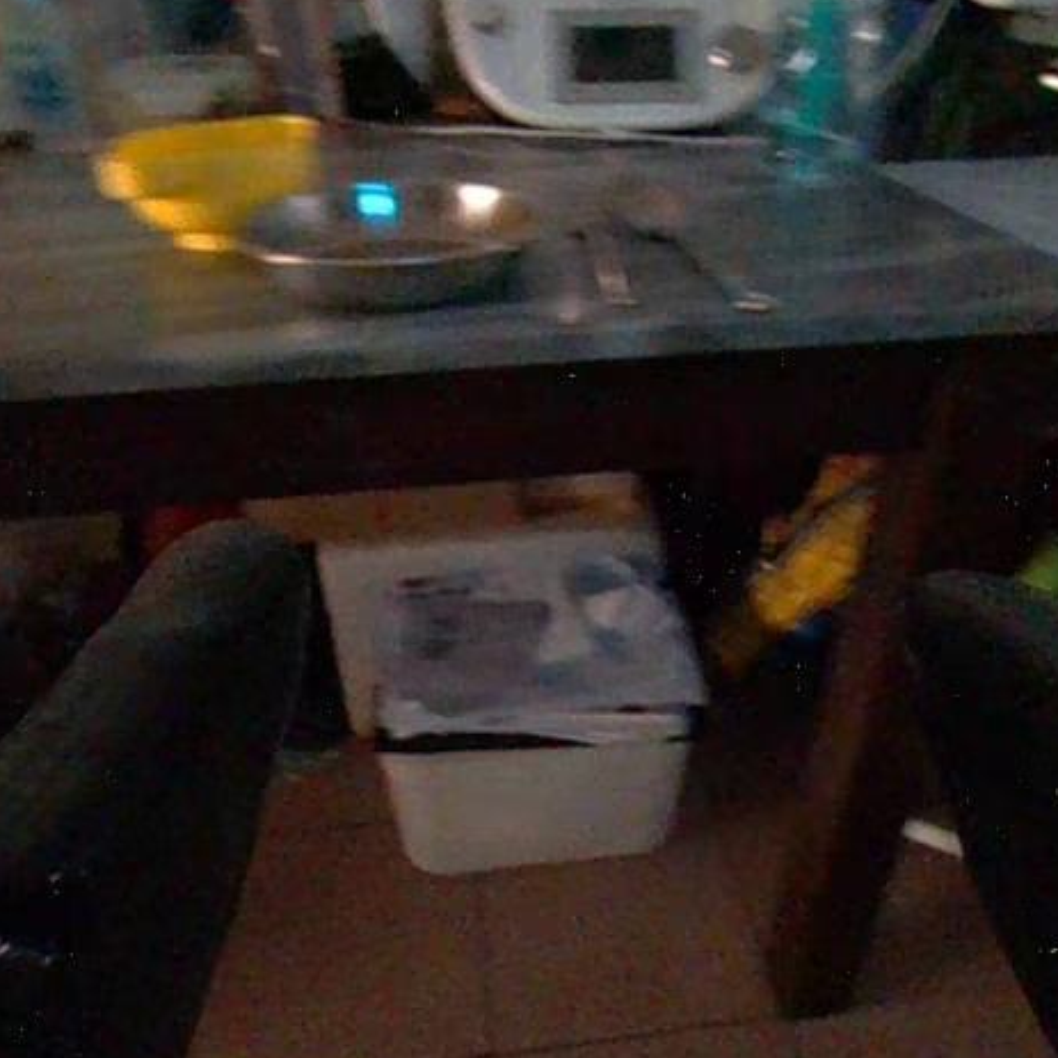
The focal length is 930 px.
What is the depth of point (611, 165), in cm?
68.2
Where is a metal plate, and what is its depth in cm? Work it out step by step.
Position in the image: (318, 234)
Opposite edges: (243, 245), (522, 245)
Apparent size = 522 − 243 = 279 px
Actual size ≈ 14.0 cm
Depth = focal length × actual size / apparent size = 930 × 14.0 / 279 = 46.7 cm
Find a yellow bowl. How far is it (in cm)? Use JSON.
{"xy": [181, 190], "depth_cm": 48.1}
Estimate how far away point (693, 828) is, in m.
1.005
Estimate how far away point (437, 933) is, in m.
0.921
